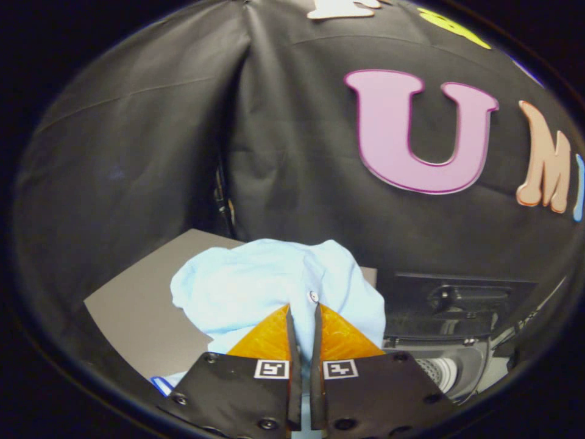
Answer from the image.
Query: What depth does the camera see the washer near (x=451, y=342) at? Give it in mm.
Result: 243 millimeters
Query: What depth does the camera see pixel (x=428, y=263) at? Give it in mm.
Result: 409 millimeters
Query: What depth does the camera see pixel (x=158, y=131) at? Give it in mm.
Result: 265 millimeters
